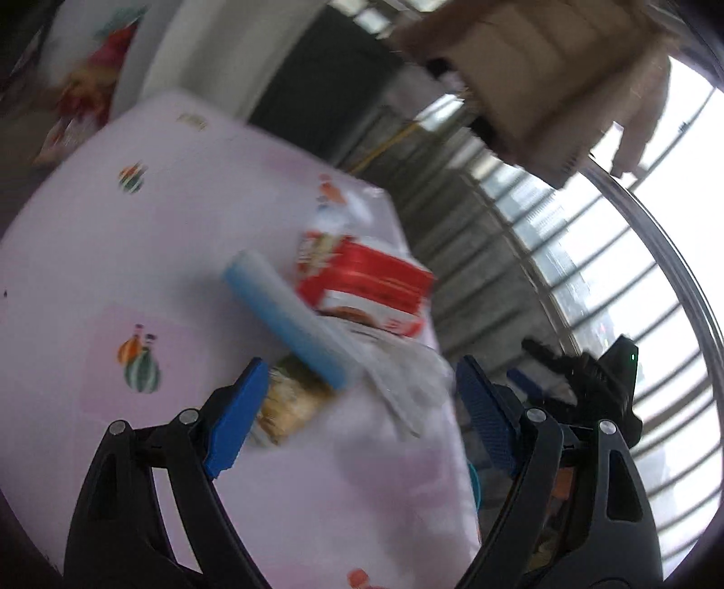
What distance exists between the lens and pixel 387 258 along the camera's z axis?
28.8cm

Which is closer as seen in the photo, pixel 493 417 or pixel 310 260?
pixel 493 417

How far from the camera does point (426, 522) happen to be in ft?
0.704

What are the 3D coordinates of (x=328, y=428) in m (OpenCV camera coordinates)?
(-0.031, 0.126, 0.230)

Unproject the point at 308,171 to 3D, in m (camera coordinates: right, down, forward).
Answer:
(-0.101, -0.221, 0.481)

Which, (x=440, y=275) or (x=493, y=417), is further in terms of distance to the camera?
(x=440, y=275)

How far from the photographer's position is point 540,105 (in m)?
0.493

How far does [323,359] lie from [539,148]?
761 millimetres

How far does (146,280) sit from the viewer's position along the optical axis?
0.189 metres

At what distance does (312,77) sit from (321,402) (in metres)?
0.872

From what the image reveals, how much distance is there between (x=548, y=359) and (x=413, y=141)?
1.589 metres

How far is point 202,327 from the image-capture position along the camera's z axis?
0.208 m

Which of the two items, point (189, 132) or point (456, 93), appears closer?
point (189, 132)

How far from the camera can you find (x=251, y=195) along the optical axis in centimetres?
34.2

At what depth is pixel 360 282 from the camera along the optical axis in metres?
0.283

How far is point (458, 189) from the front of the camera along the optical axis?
1.260 m

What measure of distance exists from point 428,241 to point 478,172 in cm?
43.3

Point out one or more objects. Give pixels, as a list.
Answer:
- pink-clothed bench [113, 281]
- blue-and-white tube wrapper [290, 313]
